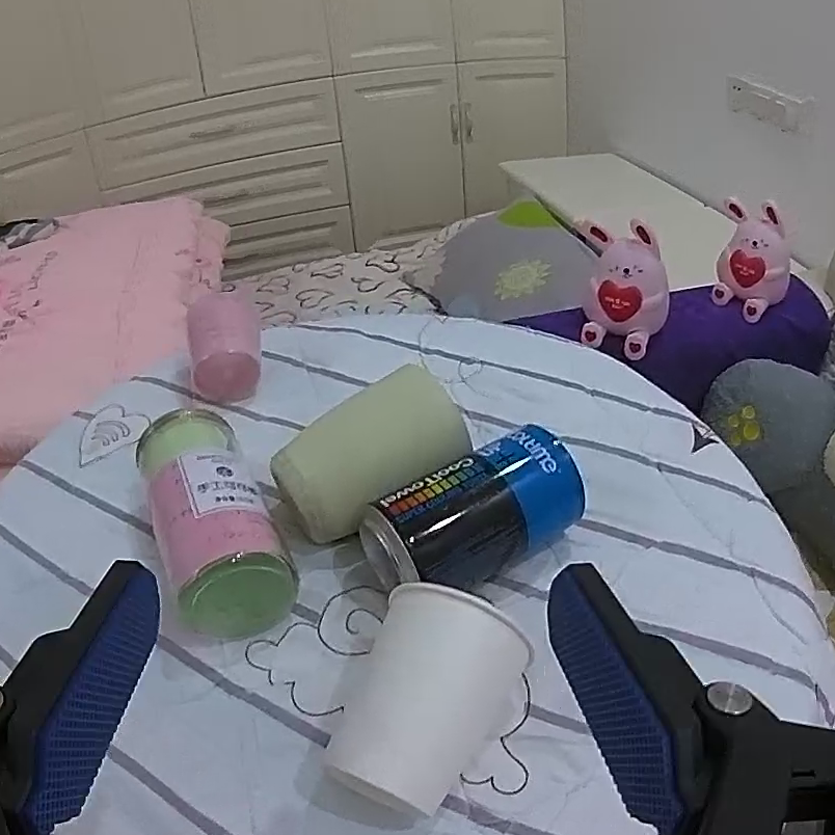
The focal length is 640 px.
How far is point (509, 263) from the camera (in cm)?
125.7
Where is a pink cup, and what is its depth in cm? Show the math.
Position in the image: (224, 346)
Opposite edges: (188, 347), (261, 347)
Size in the image = 261 - 188 = 73 px
Real size ≈ 5.8 cm
Depth = focal length * real size / size in the image = 640 * 5.8 / 73 = 50.8 cm
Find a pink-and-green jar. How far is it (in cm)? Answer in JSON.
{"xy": [217, 528], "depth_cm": 31.1}
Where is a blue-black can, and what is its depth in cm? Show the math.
Position in the image: (477, 517)
Opposite edges: (449, 465), (503, 571)
Size in the image = sqrt((503 - 449)^2 + (571 - 465)^2) = 119 px
Real size ≈ 6.2 cm
Depth = focal length * real size / size in the image = 640 * 6.2 / 119 = 33.3 cm
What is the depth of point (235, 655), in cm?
31.7
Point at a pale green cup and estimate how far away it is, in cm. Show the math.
Position in the image: (373, 455)
Opposite edges: (289, 507), (450, 396)
Size in the image = sqrt((450 - 289)^2 + (507 - 396)^2) = 196 px
Real size ≈ 11.0 cm
Depth = focal length * real size / size in the image = 640 * 11.0 / 196 = 35.9 cm
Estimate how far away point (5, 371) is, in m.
0.910
